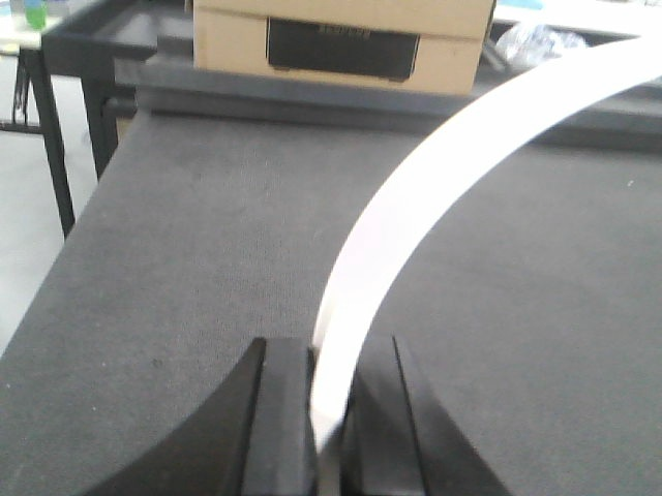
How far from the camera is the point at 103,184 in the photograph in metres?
0.673

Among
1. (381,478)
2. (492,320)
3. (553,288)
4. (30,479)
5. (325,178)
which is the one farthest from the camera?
(325,178)

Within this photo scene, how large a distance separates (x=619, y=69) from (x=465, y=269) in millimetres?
541

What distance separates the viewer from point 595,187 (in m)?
0.837

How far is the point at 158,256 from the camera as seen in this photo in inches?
22.47

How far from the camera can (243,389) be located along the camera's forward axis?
91 mm

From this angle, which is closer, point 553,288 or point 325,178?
point 553,288

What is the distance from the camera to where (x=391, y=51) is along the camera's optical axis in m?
0.844

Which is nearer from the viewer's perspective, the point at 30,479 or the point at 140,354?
the point at 30,479

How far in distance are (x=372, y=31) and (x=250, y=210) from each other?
1.237 feet

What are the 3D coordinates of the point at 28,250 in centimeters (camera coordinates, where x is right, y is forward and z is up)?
(-89.6, 159.0, -7.7)

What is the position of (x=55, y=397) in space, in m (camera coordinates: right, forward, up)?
(-0.214, 0.419, -0.140)

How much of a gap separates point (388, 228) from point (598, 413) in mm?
477

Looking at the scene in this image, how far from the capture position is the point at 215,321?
1.646 feet

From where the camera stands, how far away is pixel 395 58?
0.851 metres

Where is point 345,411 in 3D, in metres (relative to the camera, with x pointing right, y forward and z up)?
(0.005, 0.091, -0.033)

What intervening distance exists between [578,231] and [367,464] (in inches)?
29.04

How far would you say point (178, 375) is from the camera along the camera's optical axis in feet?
1.469

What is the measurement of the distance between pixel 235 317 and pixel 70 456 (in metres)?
0.181

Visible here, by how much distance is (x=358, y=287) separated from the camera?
0.096 m

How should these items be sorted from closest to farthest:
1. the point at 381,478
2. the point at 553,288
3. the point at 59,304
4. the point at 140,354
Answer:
1. the point at 381,478
2. the point at 140,354
3. the point at 59,304
4. the point at 553,288

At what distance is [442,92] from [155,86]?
47.7cm

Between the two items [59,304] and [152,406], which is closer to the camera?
[152,406]
